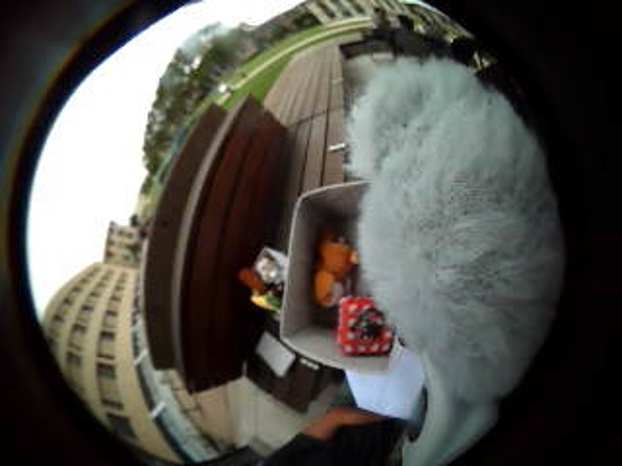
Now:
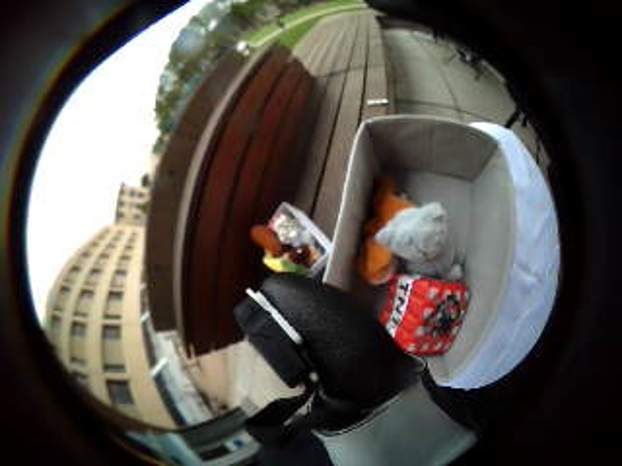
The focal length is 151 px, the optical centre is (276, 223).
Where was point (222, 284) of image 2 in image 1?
[217, 324]
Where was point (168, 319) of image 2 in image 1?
[167, 358]
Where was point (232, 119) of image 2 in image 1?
[216, 176]
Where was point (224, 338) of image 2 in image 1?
[223, 376]
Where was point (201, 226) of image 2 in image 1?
[195, 271]
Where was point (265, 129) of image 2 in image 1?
[245, 182]
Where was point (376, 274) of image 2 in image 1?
[329, 298]
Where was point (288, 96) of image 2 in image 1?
[263, 149]
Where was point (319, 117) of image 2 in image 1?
[291, 166]
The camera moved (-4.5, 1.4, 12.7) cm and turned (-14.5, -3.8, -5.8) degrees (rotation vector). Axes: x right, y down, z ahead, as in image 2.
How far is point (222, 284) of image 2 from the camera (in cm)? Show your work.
Same point in image 1: (217, 324)
Lens distortion: too large to triangulate
Estimated depth ≈ 84.2 cm
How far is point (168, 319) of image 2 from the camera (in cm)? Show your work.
Same point in image 1: (167, 358)
Lens distortion: too large to triangulate
Estimated depth ≈ 84.6 cm
